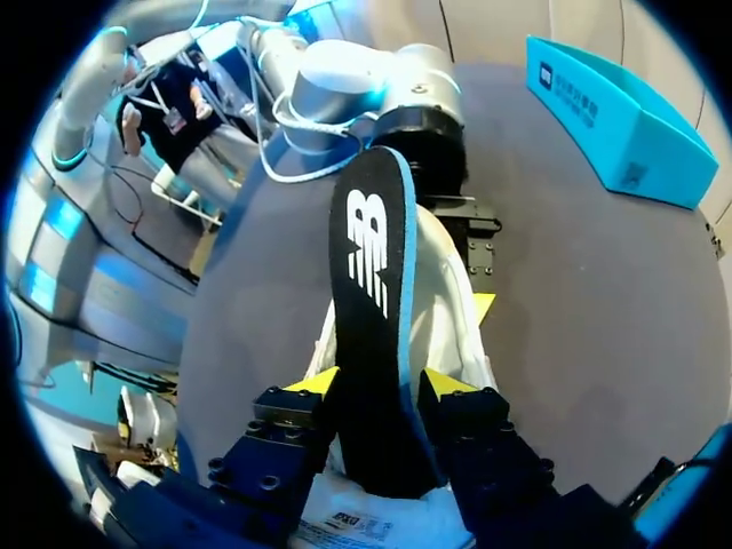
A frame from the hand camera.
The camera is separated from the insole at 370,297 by 114mm.
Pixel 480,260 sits 174mm from the camera.
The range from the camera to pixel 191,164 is 759mm.
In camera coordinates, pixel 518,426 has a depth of 148mm.
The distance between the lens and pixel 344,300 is 126mm.
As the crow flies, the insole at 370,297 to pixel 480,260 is 104mm.
